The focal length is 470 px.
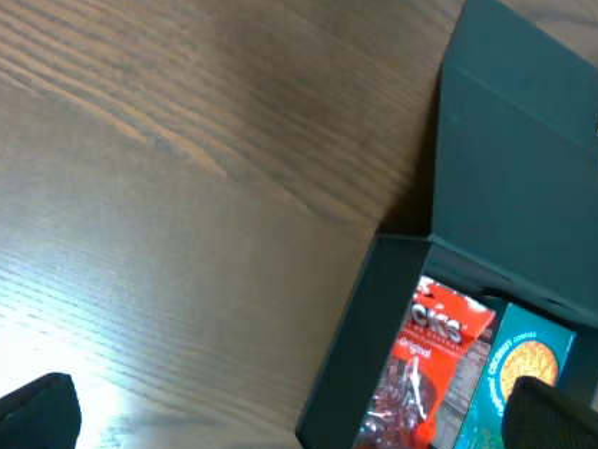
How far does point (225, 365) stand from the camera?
0.363 meters

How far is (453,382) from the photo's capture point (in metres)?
0.395

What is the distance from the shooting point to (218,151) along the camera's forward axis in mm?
357

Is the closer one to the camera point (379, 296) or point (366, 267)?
point (379, 296)

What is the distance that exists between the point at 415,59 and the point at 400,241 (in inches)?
6.47

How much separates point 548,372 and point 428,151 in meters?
0.215

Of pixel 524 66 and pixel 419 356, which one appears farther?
pixel 524 66

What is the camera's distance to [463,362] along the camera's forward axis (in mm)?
396

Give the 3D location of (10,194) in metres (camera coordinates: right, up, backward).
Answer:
(-0.198, 0.021, -0.314)

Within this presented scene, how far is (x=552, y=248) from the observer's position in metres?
0.387

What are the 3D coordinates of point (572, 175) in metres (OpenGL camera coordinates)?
(0.260, 0.046, -0.447)

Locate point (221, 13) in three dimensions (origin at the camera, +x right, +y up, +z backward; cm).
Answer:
(-5.9, 16.0, -35.5)

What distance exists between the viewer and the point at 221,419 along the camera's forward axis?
36.4cm

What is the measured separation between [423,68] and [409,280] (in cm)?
19.6

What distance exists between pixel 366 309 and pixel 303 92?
0.586 ft

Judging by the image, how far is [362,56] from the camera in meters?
0.391

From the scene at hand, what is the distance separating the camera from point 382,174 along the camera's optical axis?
39.9cm

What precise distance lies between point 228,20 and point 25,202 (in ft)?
0.654

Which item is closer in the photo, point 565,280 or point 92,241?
point 92,241

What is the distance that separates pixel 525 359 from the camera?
38.8 centimetres

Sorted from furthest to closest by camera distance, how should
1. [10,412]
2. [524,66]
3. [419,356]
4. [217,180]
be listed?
[524,66]
[419,356]
[217,180]
[10,412]

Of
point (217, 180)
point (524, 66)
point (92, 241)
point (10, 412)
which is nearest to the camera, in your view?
point (10, 412)

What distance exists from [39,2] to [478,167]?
348mm
